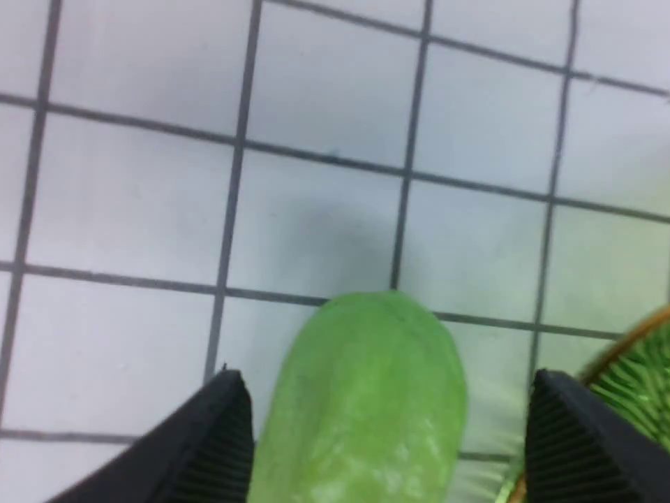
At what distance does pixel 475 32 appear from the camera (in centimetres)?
18.8

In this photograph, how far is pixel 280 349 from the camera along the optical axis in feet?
0.564

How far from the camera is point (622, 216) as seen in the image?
7.83 inches

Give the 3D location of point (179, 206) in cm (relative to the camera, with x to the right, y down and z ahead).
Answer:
(-4.0, -1.2, 16.6)

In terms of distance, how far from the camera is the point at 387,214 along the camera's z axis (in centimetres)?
18.0

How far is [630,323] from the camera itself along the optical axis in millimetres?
200

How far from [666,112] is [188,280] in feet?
0.531

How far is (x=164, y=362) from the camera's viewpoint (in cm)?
16.4

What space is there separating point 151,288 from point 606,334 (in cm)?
13.9

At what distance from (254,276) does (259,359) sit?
0.073 feet

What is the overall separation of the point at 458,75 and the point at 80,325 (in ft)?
0.408

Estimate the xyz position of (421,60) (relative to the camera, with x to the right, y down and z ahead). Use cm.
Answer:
(2.5, -5.6, 18.3)

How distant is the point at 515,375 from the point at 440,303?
34 millimetres

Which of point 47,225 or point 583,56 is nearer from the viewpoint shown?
point 47,225

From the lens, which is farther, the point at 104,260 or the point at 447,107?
the point at 447,107

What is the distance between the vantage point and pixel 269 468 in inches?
6.39

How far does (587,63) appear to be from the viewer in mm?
197

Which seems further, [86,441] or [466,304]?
[466,304]

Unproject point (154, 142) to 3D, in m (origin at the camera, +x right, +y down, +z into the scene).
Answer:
(-0.046, -0.028, 0.165)

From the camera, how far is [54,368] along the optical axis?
0.519 feet

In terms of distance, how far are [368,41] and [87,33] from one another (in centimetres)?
7.3
